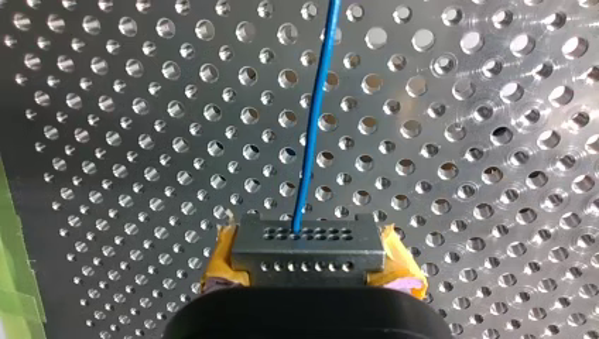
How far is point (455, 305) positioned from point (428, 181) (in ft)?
0.27

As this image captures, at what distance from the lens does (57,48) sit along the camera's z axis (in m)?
0.22

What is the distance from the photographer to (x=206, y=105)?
0.716 feet

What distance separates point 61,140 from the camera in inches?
9.71

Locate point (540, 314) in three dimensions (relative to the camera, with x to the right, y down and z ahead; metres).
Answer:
(0.132, 0.073, 0.236)

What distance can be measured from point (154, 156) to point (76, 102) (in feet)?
0.17

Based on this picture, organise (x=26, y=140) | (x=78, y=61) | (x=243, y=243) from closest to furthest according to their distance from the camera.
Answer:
(x=243, y=243) → (x=78, y=61) → (x=26, y=140)

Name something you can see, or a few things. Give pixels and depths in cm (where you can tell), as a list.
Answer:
- connector (308, 245): 11.6 cm
- blue cable (315, 120)
- perforated worktop (495, 106): 19.0 cm

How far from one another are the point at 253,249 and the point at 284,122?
4.40 inches

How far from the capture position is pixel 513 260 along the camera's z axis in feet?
0.73

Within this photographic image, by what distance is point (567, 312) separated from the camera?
230 mm

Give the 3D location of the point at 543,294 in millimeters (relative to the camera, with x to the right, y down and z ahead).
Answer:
(129, 60, 228)

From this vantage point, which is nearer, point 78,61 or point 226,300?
point 226,300

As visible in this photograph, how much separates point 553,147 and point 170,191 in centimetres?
20.0

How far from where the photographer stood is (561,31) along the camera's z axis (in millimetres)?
172

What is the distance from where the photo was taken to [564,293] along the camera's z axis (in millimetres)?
225

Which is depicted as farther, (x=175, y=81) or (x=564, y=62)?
(x=175, y=81)

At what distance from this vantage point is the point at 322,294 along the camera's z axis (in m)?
0.08
